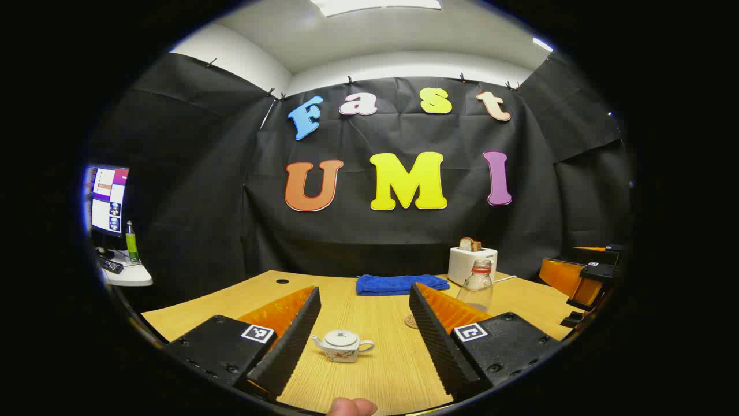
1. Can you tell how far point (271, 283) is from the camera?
587 millimetres
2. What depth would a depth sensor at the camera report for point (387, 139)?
836 millimetres
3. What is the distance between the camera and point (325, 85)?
1019 millimetres
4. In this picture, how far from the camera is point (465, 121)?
774 millimetres
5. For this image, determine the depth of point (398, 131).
831 millimetres
